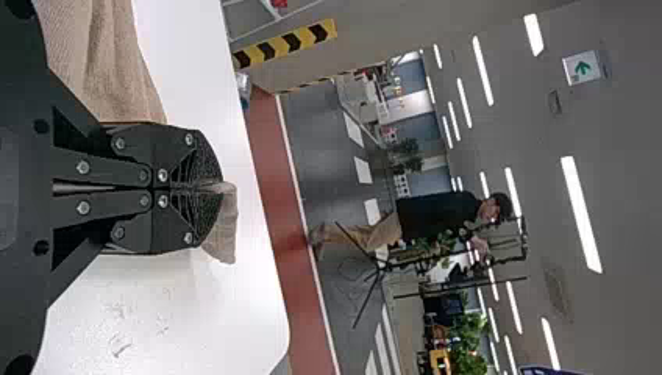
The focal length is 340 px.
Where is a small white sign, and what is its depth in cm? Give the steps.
Location: (583, 69)
Endpoints: (579, 55), (586, 82)
Size in the image = √((586 - 579)² + (82 - 55)²) = 28 px
Actual size ≈ 22.2 cm
Distance = focal length · actual size / size in the image = 340 · 22.2 / 28 = 269.6 cm
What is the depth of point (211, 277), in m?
0.420
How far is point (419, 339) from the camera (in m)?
9.675
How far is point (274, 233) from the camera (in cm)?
248.6
